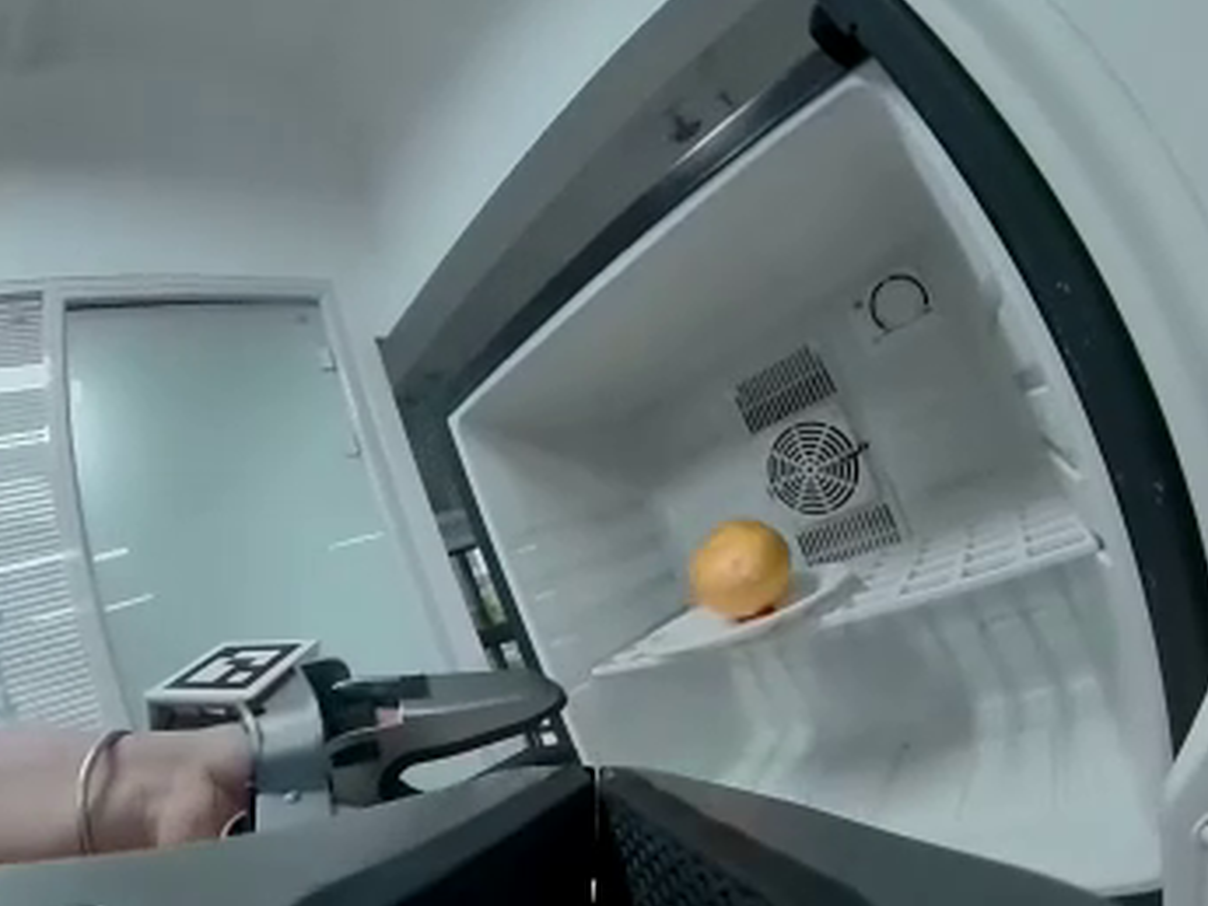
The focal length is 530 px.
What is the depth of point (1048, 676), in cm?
34.3
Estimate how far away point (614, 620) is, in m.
0.482
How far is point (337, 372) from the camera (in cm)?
179.4
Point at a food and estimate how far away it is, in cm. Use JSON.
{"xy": [744, 568], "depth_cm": 33.6}
